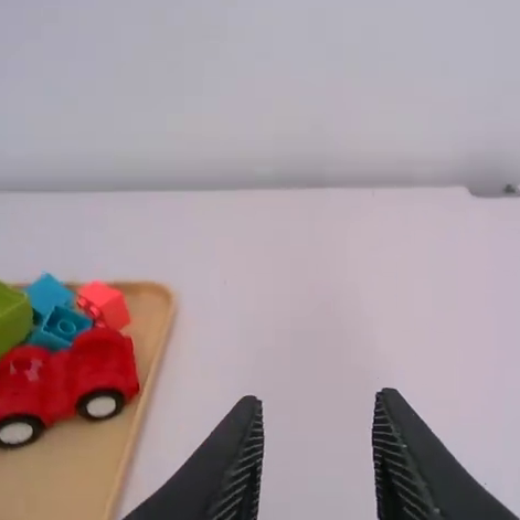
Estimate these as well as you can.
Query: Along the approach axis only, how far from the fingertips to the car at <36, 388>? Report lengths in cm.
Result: 13.5
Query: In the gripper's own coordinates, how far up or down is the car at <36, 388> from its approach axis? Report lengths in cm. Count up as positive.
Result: -11.8
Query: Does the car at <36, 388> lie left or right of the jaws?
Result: left
